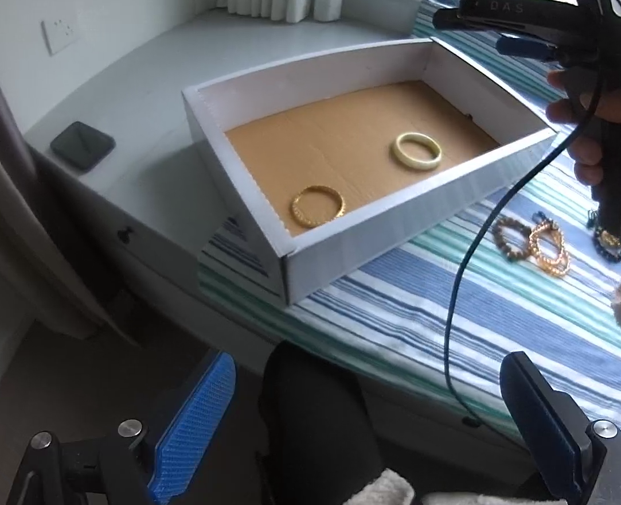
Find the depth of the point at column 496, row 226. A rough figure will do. About 433 mm.
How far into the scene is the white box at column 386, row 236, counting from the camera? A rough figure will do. About 372 mm.
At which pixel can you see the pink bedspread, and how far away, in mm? Can't see any pink bedspread.
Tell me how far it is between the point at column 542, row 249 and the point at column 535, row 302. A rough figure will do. About 92 mm.
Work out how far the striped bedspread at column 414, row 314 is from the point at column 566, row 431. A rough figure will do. About 306 mm.
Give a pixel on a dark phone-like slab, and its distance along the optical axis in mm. column 83, row 144, 499 mm
